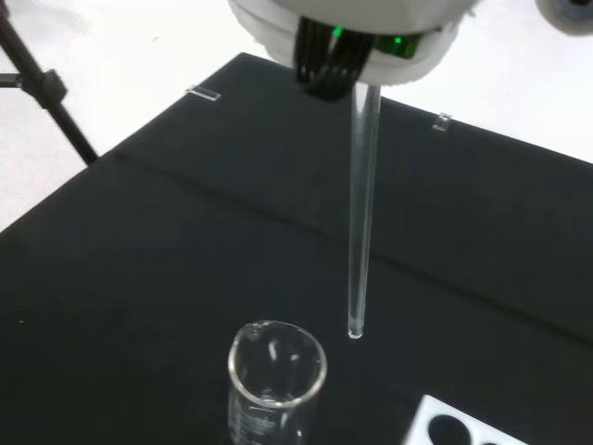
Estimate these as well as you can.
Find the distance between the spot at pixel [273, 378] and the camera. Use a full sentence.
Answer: The camera sees the spot at pixel [273, 378] at a depth of 45.3 cm.
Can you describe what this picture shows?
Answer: A robot gripper with black fingers and green lights at the top of the view is holding a thin, clear glass rod or tube that points downward. Below it, a clear glass beaker stands on a black surface, and part of a white object with round dark holes shows at the bottom right. Beyond the black surface, the background is white, with a dark pole at the left.
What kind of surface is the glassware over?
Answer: It is a flat, black surface, with small clear pieces along its far edges.
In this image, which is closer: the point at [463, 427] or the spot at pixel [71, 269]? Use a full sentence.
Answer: Of the spot at pixel [71, 269] and the point at [463, 427], the one nearer the lens is the point at [463, 427].
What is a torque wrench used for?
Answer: It is used to tighten a bolt or nut to a set amount of turning force.
